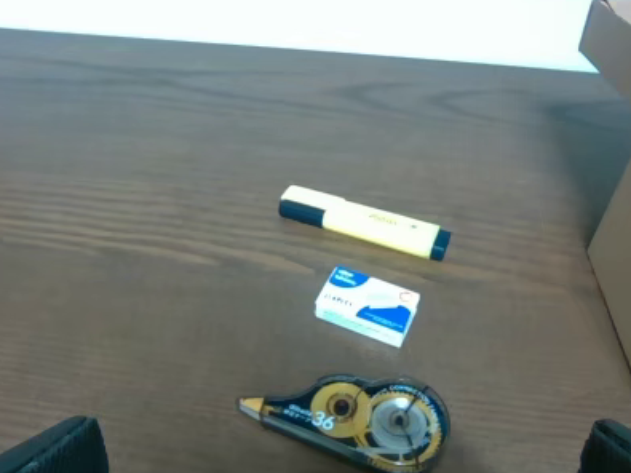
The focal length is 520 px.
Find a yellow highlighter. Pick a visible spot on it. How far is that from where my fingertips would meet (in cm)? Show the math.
Where the fingertips would meet: at (334, 448), depth ≈ 9.5 cm
Yellow highlighter: at (309, 206), depth ≈ 35.0 cm
Ahead = object depth - fingertip depth = 35.0 - 9.5 = 25.5 cm
Right of the fingertips ≈ -2.0 cm
Down from the fingertips ≈ -7.3 cm
Distance = sqrt(ahead^2 + right^2 + down^2) = sqrt(25.5^2 + (-2.0)^2 + (-7.3)^2) = 26.6 cm
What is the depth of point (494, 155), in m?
0.435
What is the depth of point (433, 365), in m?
0.279
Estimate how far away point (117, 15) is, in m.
0.578
